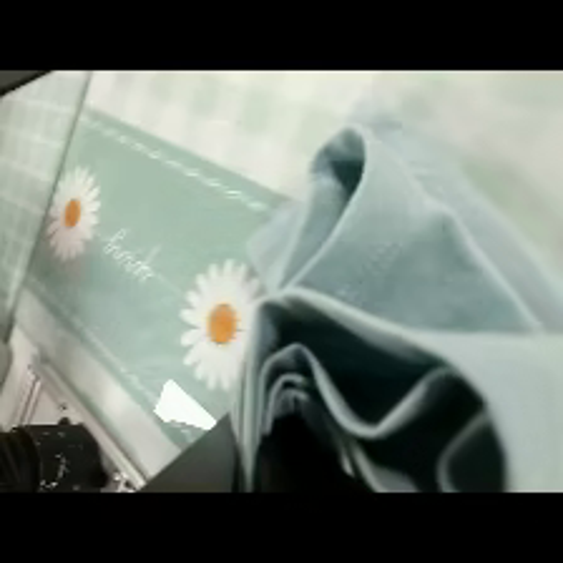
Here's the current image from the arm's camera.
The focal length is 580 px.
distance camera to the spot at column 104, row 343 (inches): 26
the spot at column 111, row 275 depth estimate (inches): 27
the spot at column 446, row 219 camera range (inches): 15
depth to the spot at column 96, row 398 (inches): 26
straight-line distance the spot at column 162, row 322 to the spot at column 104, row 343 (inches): 4
